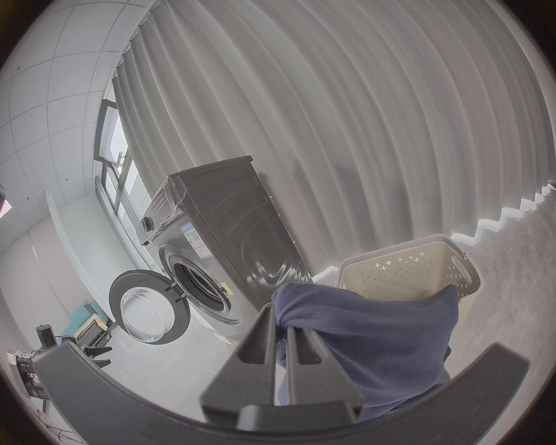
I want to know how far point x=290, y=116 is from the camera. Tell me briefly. Somewhere near 64.2 centimetres.
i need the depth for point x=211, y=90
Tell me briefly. About 66.0 centimetres.
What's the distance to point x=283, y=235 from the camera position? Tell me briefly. Maybe 69.6 centimetres.
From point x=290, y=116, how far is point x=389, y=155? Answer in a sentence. It's about 48.4 centimetres.
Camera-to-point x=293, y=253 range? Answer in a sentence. It's roughly 73.7 centimetres from the lens.
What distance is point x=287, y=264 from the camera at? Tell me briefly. 66.0 centimetres, roughly.
